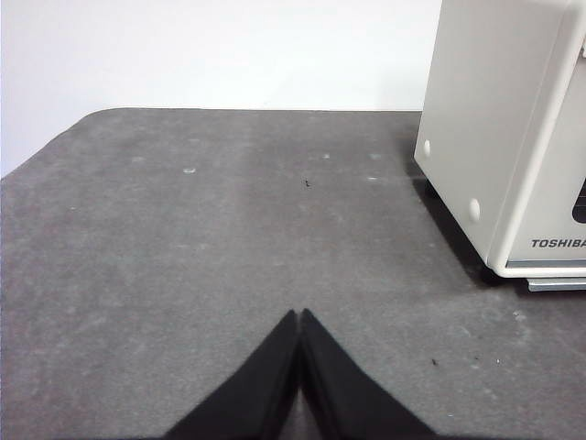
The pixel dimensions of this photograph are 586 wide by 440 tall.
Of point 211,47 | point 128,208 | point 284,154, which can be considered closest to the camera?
point 128,208

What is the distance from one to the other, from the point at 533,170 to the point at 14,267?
391 mm

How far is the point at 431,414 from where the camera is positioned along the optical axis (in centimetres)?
23.4

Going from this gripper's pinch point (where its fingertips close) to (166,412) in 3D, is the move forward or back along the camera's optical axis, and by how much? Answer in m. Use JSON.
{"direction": "forward", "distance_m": 0.109}

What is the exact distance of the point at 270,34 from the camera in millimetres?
656

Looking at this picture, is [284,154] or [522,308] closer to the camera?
[522,308]

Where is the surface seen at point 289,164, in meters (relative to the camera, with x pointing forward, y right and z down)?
(0.524, -0.013, -0.071)

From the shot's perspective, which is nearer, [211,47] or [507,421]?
[507,421]

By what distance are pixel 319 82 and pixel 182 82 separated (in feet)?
0.741

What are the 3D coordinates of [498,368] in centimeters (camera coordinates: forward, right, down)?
(26.2, 12.4, 9.3)

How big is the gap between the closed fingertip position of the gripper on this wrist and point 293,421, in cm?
13.2

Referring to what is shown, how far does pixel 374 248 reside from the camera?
370 mm

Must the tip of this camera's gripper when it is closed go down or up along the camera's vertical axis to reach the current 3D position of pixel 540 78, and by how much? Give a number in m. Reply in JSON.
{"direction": "up", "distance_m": 0.111}

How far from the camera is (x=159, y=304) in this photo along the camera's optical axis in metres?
0.305

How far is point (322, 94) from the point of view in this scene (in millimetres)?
707

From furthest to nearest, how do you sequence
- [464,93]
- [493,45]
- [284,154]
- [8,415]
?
1. [284,154]
2. [464,93]
3. [493,45]
4. [8,415]

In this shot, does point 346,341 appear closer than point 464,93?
Yes

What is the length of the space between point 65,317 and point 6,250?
118 mm

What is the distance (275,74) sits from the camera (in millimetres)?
687

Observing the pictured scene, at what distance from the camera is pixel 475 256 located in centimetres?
36.2

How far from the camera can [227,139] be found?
59.2 cm

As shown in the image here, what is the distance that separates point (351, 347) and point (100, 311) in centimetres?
17.9

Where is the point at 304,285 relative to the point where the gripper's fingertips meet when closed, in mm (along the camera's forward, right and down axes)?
(202, 2, 21)

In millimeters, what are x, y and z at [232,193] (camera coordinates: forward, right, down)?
(455, -74, -29)

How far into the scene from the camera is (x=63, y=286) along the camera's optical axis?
0.321m

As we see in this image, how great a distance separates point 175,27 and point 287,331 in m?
0.661

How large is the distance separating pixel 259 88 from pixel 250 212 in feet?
1.150
